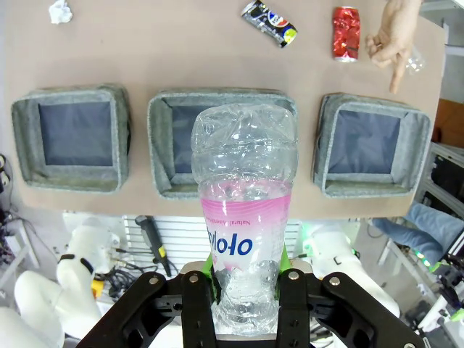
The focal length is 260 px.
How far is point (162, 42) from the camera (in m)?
0.485
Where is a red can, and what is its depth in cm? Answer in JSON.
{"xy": [346, 27], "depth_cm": 45.6}
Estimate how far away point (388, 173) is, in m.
0.637
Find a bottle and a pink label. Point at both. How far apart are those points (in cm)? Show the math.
Bottle: pixel (243, 143), depth ~ 9.9 cm
Pink label: pixel (245, 230), depth ~ 10.1 cm
Gap across the image ~ 3.3 cm
Depth gap = 10.1 - 9.9 = 0.2 cm
Distance = sqrt(gap across the image**2 + depth gap**2) = sqrt(3.3**2 + 0.2**2) = 3.3 cm
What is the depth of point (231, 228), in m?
0.101
